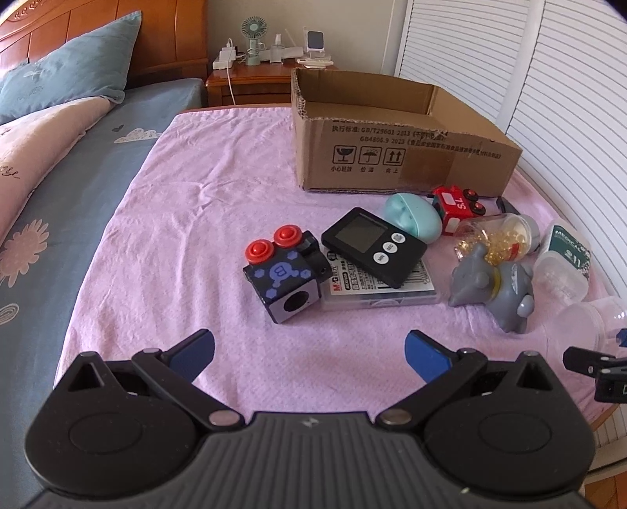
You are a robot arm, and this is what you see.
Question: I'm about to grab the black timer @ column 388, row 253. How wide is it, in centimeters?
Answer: 6.7 cm.

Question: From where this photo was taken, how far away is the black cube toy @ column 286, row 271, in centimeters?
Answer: 17.3 cm.

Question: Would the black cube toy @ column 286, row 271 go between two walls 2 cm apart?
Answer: No.

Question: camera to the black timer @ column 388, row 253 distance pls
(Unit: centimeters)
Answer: 20.2 cm.

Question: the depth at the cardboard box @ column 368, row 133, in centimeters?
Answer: 22.9 cm.

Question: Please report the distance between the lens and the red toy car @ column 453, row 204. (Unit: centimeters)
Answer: 24.1 cm.

